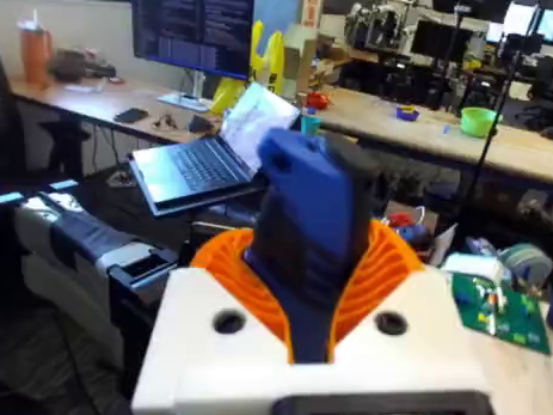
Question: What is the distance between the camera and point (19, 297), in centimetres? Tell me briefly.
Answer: Point (19, 297) sits 191.0 cm from the camera.

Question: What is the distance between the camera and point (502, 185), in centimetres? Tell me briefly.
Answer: Point (502, 185) sits 232.0 cm from the camera.

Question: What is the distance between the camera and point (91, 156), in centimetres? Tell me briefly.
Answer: Point (91, 156) sits 281.2 cm from the camera.

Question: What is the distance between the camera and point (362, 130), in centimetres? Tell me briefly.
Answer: Point (362, 130) sits 209.2 cm from the camera.

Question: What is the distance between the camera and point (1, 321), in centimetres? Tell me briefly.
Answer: Point (1, 321) sits 177.4 cm from the camera.

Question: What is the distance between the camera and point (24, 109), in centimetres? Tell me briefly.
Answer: Point (24, 109) sits 197.5 cm from the camera.

